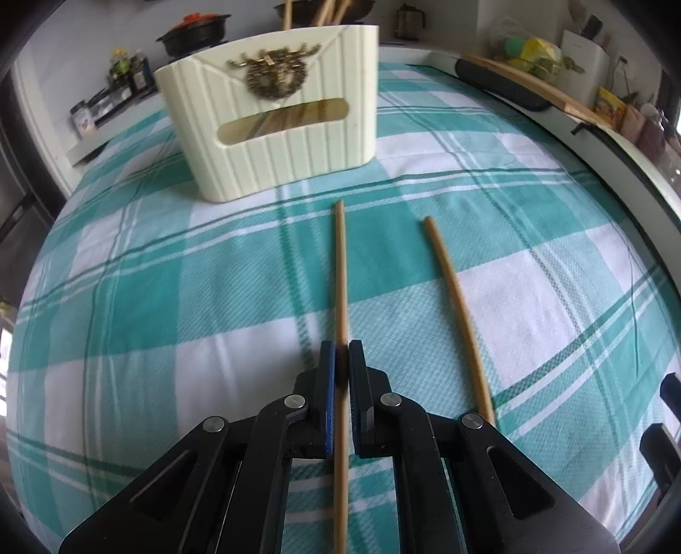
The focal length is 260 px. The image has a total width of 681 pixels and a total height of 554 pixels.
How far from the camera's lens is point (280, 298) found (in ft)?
0.48

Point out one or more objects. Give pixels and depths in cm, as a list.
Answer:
- brass stag emblem [275,75]: 12.5 cm
- cream utensil holder [277,128]: 16.1 cm
- green-and-white checked tablecloth [170,298]: 14.8 cm
- wooden chopstick [339,273]: 14.8 cm

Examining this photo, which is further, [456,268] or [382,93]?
[382,93]

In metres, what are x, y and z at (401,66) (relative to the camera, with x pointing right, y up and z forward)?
(0.154, 0.530, 0.471)

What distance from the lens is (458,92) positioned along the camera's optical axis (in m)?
0.37

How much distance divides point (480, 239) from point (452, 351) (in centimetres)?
8.7

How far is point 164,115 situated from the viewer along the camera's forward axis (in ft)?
1.31

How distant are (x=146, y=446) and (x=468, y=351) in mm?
185

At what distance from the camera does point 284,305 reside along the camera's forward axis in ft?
0.47

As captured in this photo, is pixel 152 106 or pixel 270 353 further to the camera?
pixel 152 106

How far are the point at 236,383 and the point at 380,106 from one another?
36.2cm

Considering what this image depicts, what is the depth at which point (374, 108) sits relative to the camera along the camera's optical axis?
0.17 metres

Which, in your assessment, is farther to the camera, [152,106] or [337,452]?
[152,106]

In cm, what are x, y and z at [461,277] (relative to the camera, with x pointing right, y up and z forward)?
(7.5, 0.3, 14.8)

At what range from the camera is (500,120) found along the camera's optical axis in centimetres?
29.4

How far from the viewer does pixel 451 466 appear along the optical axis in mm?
61

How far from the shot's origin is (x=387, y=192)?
0.19 meters

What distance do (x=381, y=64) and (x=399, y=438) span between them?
70.0 centimetres
